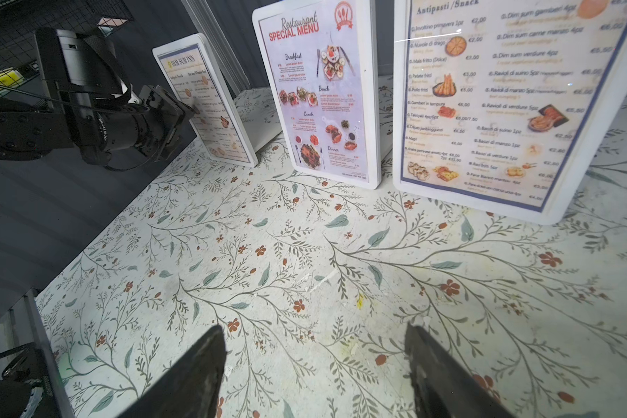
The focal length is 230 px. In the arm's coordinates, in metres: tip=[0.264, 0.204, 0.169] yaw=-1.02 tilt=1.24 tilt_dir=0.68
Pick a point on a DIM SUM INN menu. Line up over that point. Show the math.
DIM SUM INN menu: pixel (507, 64)
Going straight down, the gripper lands at: (381, 393)
Offset right in the picture ≈ 0.155 m
Offset up in the picture ≈ 0.184 m
Picture right, in the arm's axes = (cos(yaw), sin(yaw)) = (cos(-1.02), sin(-1.02)) = (0.523, -0.852)
Picture up, in the arm's axes = (-sin(yaw), cos(yaw)) = (0.852, 0.523)
Move = offset right · picture right + offset up · picture up = 0.155 · (0.523, -0.852) + 0.184 · (0.852, 0.523) = (0.238, -0.036) m
Goal = tip + move = (0.264, 0.204) + (0.238, -0.036) = (0.502, 0.168) m
Distance to move = √(0.238² + (-0.036)²) = 0.241 m
Lined up to begin with (within 0.02 m)? 0.241 ≥ 0.02, so no
